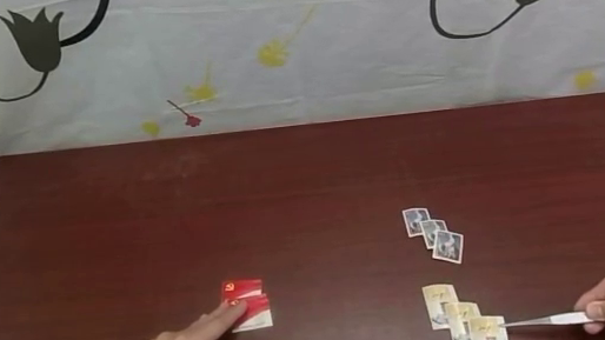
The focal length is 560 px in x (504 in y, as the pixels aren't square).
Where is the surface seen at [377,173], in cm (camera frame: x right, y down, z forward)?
(9.6, 0.4, 74.7)

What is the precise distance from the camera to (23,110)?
0.738 meters

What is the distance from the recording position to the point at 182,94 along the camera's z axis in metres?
0.740

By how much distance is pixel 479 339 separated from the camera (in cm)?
57.9

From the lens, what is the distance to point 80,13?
622 mm

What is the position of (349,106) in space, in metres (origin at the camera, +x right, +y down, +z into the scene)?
(0.064, -0.099, 0.786)

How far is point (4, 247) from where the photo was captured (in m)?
0.702

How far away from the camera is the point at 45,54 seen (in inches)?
25.99

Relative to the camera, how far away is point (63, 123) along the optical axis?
771 mm

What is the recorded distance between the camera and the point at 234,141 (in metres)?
0.811

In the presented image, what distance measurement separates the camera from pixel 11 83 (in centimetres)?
68.9

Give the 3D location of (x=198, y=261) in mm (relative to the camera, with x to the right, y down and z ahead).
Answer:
(-123, 119, 666)
